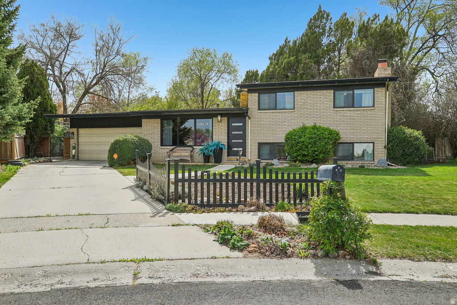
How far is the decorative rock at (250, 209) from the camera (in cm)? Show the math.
Opposite edges: (242, 210), (256, 209)
Actual span ~ 32.3 cm
Span in the image = sqrt((256 - 242)**2 + (210 - 209)**2) = 14 px
Focal length ~ 360 px
Distance = focal length * actual span / span in the image = 360 * 32.3 / 14 = 830.6 cm
